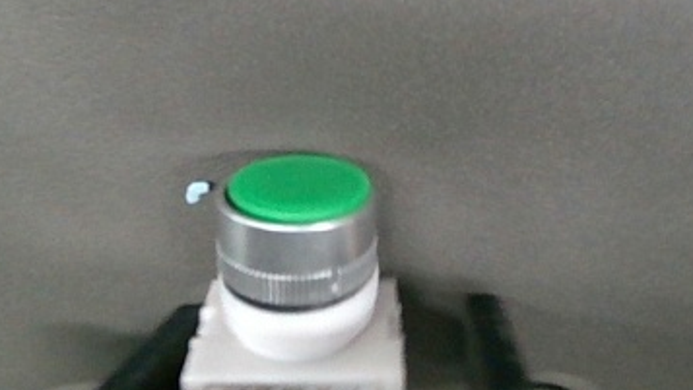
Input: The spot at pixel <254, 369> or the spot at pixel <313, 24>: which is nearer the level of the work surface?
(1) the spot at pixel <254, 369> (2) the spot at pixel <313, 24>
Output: (2)
